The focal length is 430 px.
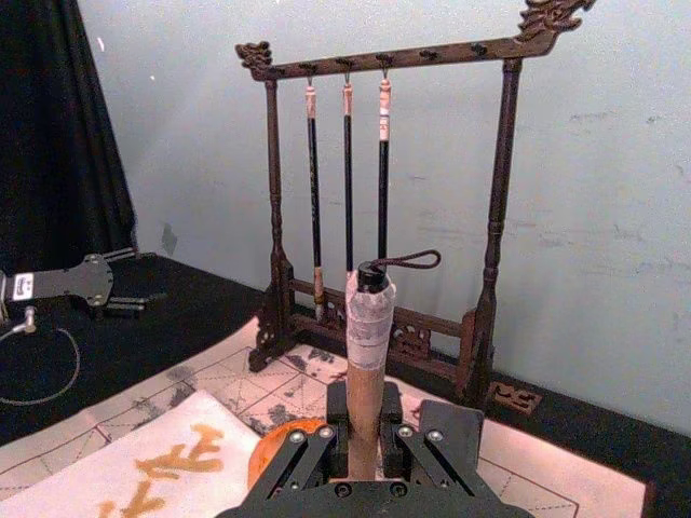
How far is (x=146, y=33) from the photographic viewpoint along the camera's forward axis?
0.773 metres

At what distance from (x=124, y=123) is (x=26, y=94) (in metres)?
0.192

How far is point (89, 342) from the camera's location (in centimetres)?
60.4

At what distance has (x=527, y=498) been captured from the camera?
0.336m

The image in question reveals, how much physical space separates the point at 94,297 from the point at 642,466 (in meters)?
0.543

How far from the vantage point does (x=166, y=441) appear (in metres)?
0.404

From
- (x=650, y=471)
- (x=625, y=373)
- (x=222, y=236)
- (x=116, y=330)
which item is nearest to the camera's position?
(x=650, y=471)

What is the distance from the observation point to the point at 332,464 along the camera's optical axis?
134mm

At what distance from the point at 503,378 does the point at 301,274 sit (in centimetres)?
33.7

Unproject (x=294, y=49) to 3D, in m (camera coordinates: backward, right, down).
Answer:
(-0.571, -0.066, -0.284)

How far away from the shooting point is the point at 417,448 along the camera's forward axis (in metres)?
0.128

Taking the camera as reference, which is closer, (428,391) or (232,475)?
(232,475)

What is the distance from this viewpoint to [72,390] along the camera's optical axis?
1.620 ft

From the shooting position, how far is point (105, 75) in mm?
906

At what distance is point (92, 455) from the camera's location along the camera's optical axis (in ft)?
1.281

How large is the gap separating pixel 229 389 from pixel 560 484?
0.342 m

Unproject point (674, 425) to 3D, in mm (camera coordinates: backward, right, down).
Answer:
(-408, 320, 161)

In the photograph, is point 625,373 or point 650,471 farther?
point 625,373

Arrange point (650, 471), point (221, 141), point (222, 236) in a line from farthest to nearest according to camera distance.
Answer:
1. point (222, 236)
2. point (221, 141)
3. point (650, 471)

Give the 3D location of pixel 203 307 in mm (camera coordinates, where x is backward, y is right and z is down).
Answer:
(-706, -232, 79)

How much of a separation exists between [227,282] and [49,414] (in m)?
0.390

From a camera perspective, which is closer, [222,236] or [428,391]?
[428,391]

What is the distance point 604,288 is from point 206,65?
655mm
